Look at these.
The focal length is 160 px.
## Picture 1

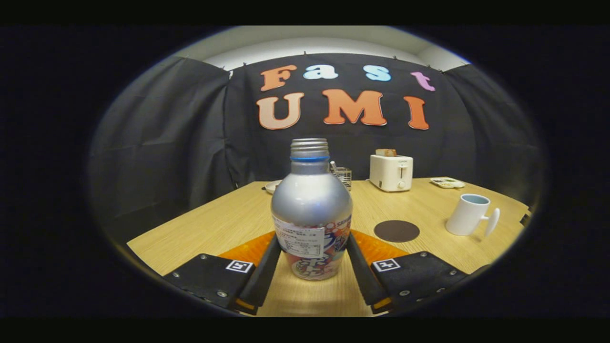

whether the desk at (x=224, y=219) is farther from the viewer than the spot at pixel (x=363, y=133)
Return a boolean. false
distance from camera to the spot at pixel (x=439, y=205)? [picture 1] 33.8 centimeters
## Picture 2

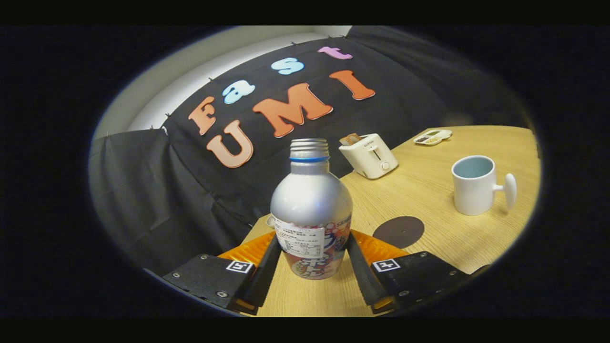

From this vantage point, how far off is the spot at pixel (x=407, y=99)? 61.8 centimeters
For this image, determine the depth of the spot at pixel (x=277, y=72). 66.6 centimeters
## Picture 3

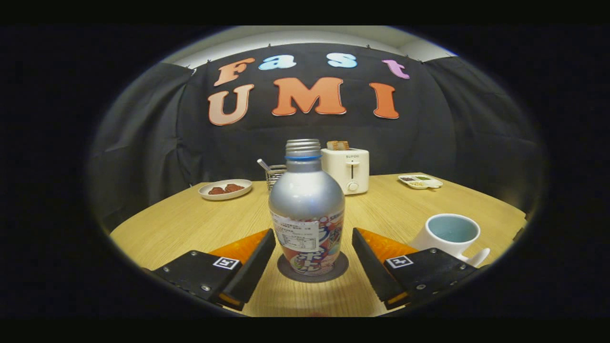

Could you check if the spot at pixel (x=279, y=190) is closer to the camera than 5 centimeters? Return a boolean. false
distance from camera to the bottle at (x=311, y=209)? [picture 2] 9.3 centimeters
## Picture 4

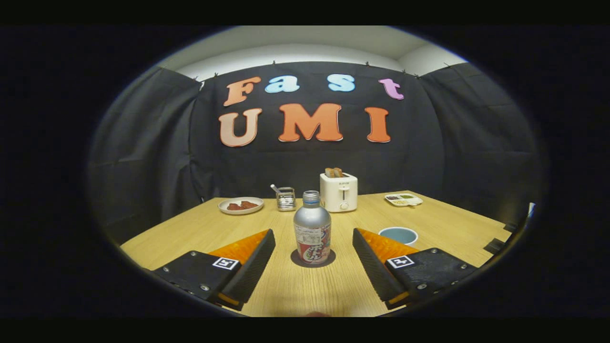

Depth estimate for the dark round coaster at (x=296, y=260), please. 27.8 centimeters
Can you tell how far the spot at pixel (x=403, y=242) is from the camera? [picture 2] 19.5 centimeters
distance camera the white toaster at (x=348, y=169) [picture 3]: 40.2 centimeters
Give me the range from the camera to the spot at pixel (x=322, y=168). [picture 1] 10.6 centimeters
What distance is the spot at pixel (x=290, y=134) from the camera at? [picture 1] 89.6 centimeters
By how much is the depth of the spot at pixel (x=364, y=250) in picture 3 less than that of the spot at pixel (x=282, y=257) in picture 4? 18.2 centimeters
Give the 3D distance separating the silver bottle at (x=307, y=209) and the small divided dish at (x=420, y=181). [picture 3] 54.3 centimeters
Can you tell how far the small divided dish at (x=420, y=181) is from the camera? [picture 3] 46.8 centimeters
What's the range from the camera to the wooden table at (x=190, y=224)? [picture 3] 27.4 centimeters
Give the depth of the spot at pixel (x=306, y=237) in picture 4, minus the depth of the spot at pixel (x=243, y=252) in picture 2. 15.3 centimeters
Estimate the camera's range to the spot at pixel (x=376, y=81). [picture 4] 75.2 centimeters
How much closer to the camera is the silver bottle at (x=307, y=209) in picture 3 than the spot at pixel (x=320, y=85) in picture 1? 66.5 centimeters
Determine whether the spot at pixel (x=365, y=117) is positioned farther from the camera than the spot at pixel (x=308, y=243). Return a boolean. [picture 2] true
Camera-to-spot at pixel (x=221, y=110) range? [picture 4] 86.1 centimeters
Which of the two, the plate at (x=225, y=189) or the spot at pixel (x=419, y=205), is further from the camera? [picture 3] the plate at (x=225, y=189)
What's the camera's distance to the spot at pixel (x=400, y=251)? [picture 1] 8.8 centimeters
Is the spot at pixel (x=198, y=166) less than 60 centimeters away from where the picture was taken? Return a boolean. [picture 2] false
